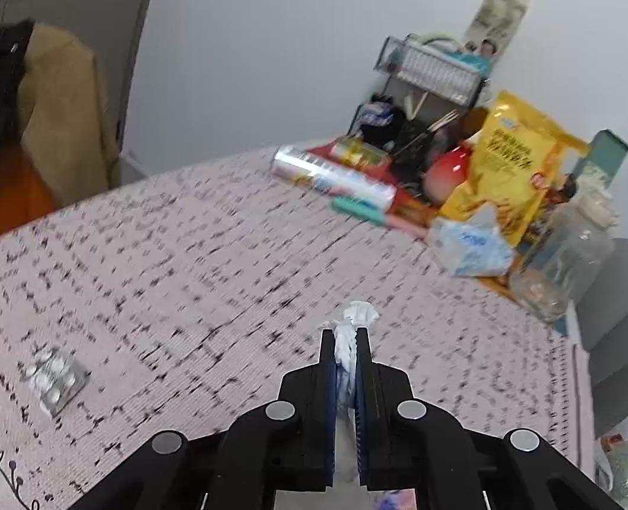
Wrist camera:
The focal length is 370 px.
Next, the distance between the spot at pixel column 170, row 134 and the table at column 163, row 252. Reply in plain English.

The distance is about 52.0 inches.

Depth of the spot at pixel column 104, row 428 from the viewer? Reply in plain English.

Roughly 8.1 inches from the viewpoint.

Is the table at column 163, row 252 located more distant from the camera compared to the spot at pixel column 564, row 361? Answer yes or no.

No.

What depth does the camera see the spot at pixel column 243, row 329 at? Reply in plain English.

It's 12.8 inches away.

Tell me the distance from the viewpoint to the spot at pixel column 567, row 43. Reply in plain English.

Somewhere near 25.5 inches.

